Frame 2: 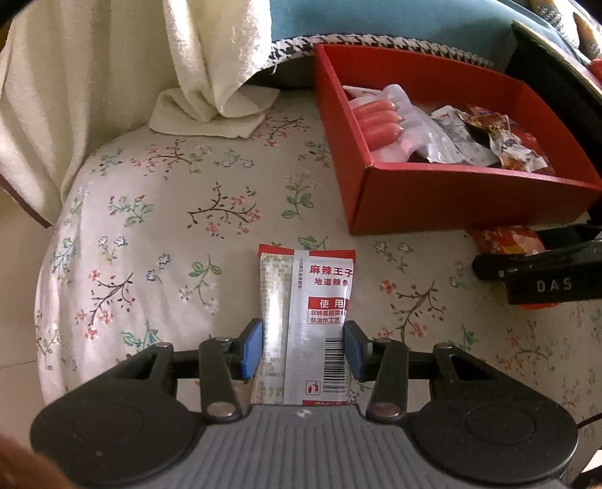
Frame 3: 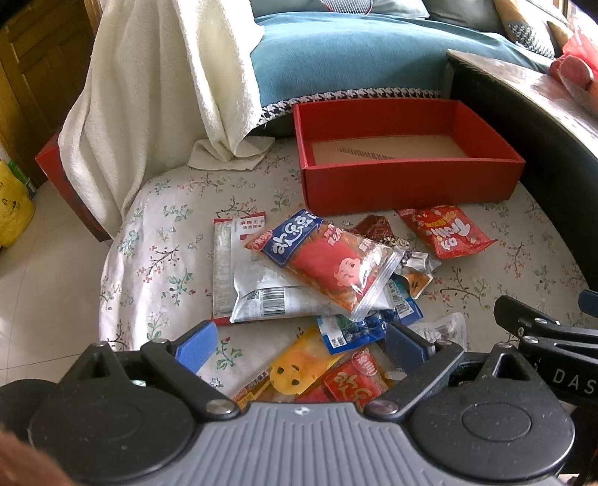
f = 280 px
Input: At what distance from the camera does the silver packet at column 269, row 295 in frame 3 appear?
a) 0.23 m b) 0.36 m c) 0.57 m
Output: a
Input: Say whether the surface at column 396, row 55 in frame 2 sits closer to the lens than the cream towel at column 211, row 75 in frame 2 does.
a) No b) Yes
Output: a
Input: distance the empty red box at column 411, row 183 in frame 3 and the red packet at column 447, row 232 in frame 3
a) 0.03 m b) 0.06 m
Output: b
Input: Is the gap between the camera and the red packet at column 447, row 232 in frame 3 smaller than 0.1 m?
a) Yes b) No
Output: b
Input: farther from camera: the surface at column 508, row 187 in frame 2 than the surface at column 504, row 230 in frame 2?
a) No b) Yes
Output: a
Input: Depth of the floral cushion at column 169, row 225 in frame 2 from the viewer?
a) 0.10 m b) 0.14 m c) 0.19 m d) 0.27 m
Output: c
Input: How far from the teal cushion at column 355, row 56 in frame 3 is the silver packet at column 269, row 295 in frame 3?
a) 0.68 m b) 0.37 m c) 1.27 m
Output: b
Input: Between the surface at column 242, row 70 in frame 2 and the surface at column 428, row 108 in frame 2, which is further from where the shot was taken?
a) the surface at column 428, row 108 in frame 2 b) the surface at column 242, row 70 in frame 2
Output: a
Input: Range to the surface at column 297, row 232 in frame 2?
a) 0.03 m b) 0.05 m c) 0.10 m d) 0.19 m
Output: d
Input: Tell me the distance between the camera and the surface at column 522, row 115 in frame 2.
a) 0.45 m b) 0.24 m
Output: b
